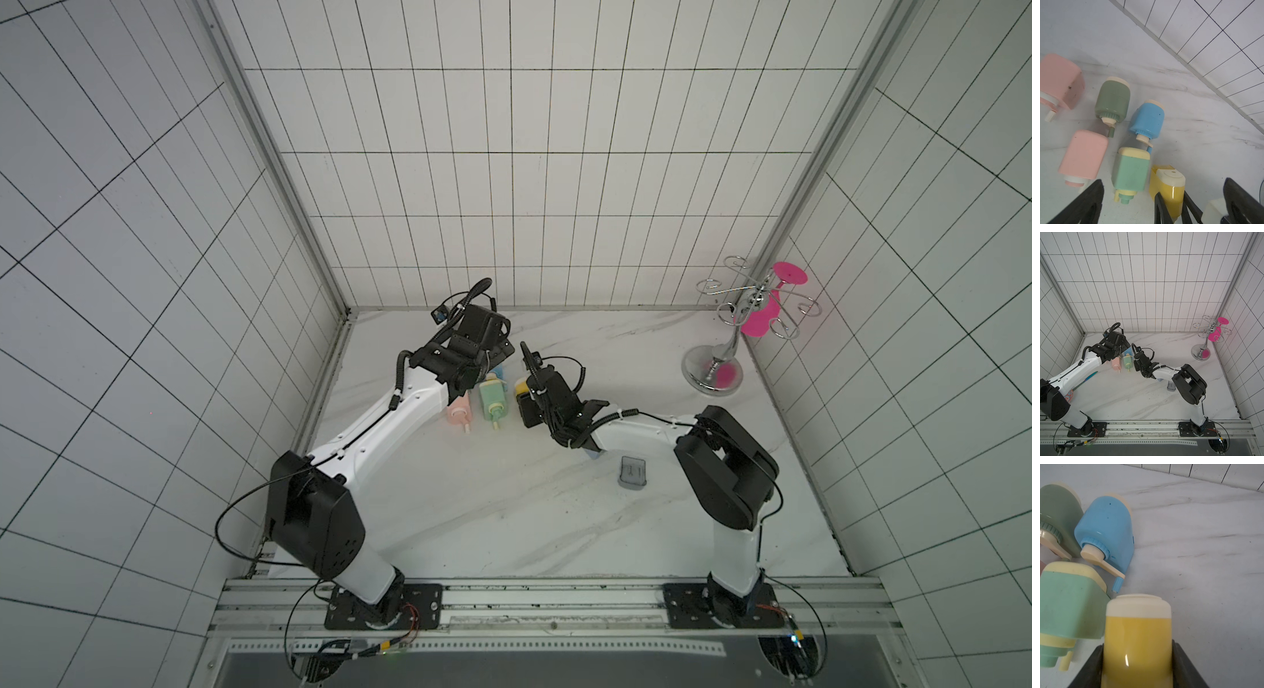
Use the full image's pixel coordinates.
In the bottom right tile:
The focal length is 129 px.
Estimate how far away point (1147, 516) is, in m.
0.25
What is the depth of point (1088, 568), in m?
0.12
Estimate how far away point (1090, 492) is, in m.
0.29
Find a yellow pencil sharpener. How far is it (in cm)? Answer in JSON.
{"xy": [1138, 638], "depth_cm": 7.2}
